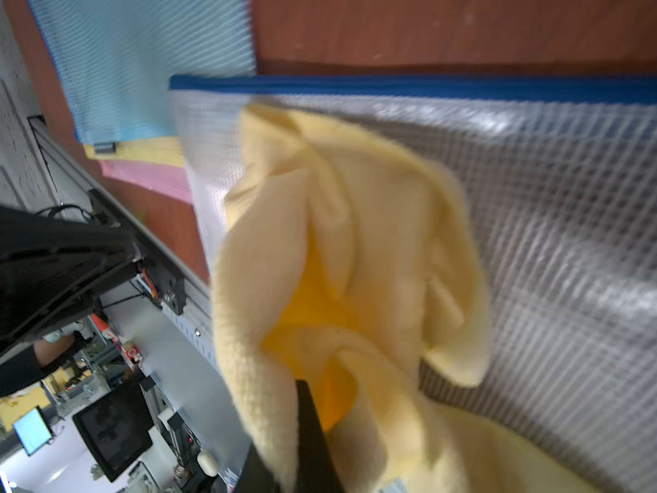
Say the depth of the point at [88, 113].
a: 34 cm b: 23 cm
b

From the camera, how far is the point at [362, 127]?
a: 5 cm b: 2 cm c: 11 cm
c

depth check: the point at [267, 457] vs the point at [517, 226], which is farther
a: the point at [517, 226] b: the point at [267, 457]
a

